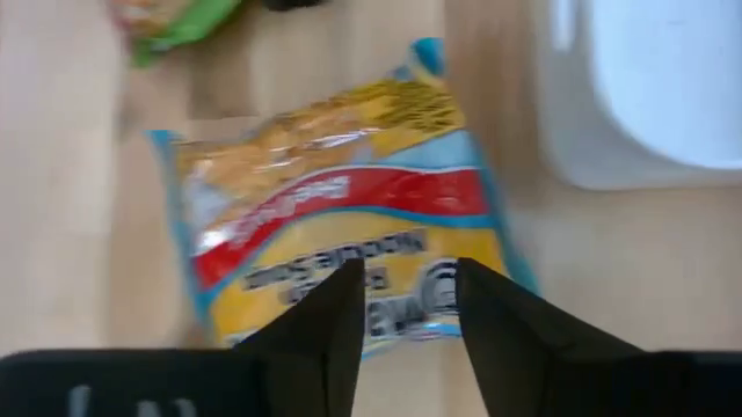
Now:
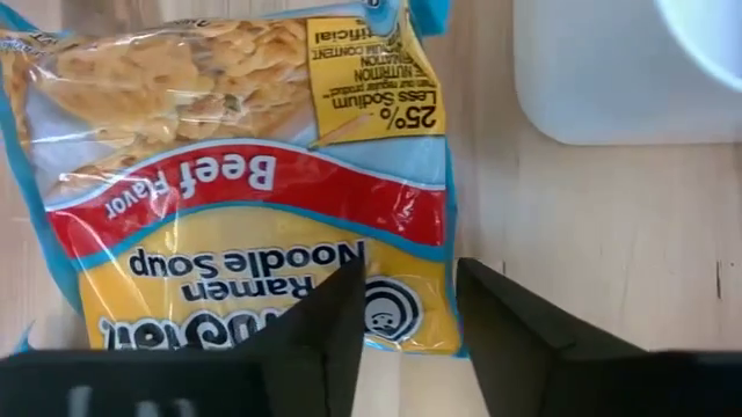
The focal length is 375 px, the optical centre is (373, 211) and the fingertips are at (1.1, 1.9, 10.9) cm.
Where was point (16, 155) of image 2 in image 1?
[178, 224]
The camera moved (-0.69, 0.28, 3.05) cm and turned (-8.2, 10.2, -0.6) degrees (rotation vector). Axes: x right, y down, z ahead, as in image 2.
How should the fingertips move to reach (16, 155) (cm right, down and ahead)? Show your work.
Same point in image 1: (178, 224)
Lens distortion: small
Without the rotation = (178, 224) rotated by (8.2, -10.2, 0.6) degrees = (82, 166)
Parallax in x = 82 - 16 = 66 px
Pixels from centre = 82 - 373 = -291 px
Depth = (focal length * move right - pixels from centre * move ahead) / parallax = (375 * (-0.69) - (-291) * 3.05) / 66 = (-258.75 - (-887.55)) / 66 = 628.8 / 66 = 9.5 cm
Right of the camera = (x - centre x) * depth / focal length = (16 - 373) * 9.5 / 375 = -9.0 cm
Down from the camera = (y - centre y) * depth / focal length = (155 - 211) * 9.5 / 375 = -1.4 cm
Offset = (right, down, depth) - fingertips = (-9.0, -1.4, 9.5) - (1.1, 1.9, 10.9) = (-10.1, -3.3, -1.4) cm
Is that point where the fingertips would close? no
